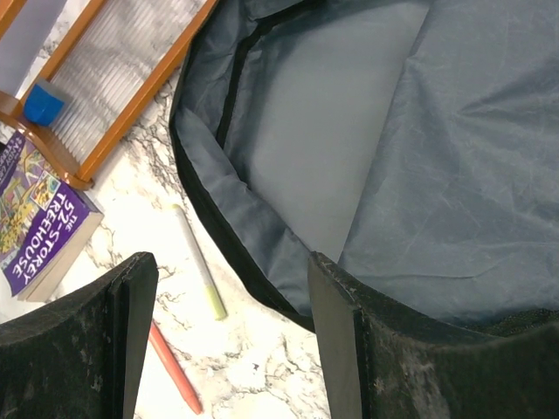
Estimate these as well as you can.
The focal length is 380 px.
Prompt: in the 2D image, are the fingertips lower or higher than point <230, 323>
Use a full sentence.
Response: In the 2D image, the fingertips appear higher than point <230, 323>.

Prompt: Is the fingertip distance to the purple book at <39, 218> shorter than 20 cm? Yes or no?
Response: no

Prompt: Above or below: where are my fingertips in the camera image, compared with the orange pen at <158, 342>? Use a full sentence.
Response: The fingertips appear above the orange pen at <158, 342> in the camera image.

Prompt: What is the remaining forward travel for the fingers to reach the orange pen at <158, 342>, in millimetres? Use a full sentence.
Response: The axial distance from the jaws to the orange pen at <158, 342> is 59 mm.

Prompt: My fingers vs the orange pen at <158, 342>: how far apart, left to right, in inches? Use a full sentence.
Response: Centering the tool tip on the orange pen at <158, 342> calls for a sideways translation of 3.1 in left.

